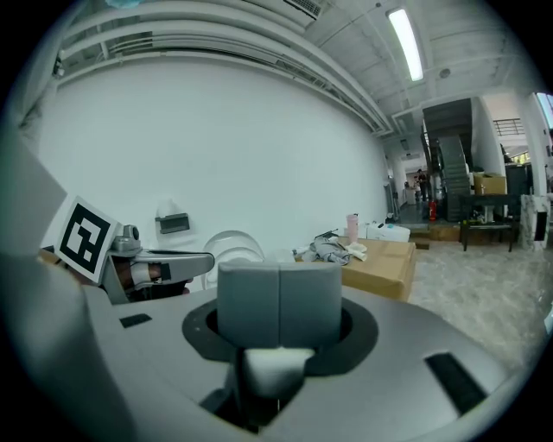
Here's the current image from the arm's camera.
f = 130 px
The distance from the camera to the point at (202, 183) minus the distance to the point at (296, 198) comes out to -41.4 centimeters.
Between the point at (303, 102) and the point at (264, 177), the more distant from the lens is the point at (303, 102).
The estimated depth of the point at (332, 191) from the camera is 147.5 centimeters.
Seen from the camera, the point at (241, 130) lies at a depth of 91.0 centimeters.
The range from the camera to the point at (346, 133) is 183.0 centimeters.
